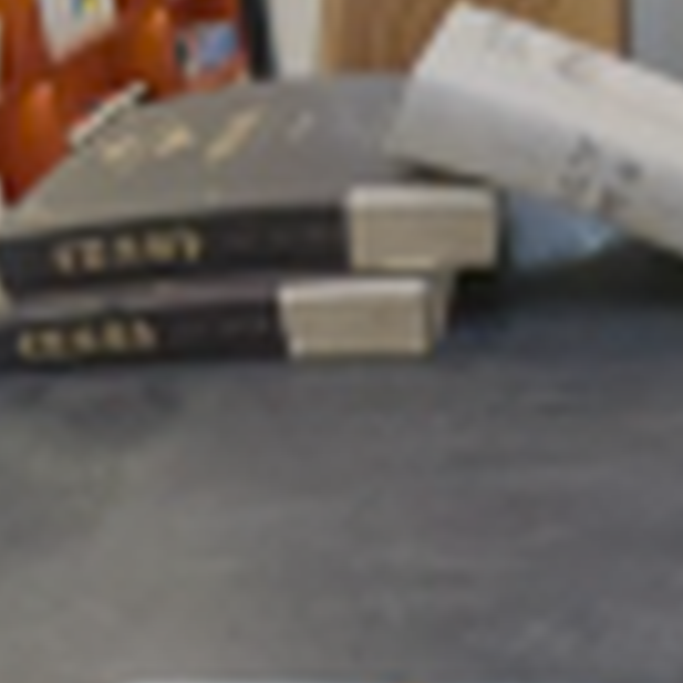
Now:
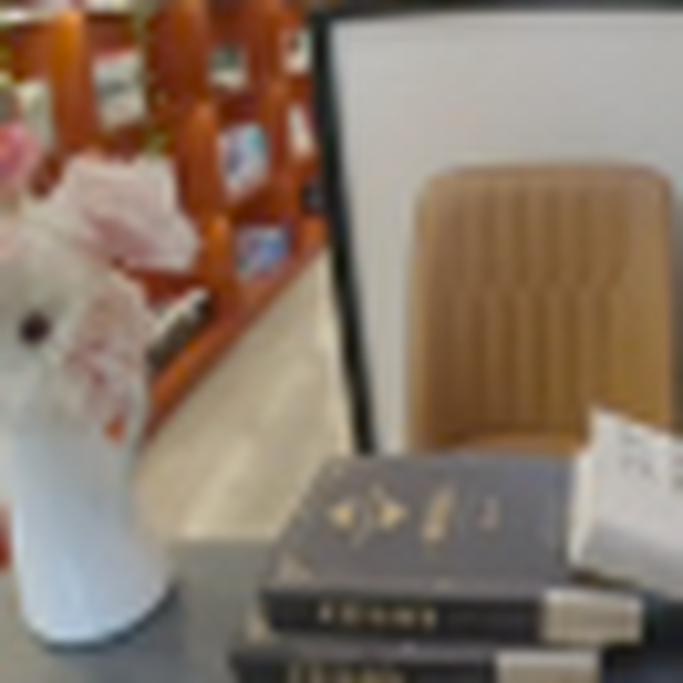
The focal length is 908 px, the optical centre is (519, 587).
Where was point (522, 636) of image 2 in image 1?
[321, 262]
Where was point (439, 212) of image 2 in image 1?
out of view
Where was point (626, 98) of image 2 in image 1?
out of view
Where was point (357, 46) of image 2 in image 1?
out of view
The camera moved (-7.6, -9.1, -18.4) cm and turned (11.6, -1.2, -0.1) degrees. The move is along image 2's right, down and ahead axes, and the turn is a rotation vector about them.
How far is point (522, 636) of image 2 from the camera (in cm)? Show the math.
Same point in image 1: (321, 262)
Lens distortion: too large to triangulate
Depth by eye ≈ 55.3 cm
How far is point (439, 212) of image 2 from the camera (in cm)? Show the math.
Same point in image 1: out of view, so can't triangulate
Depth by eye ≈ 130.5 cm
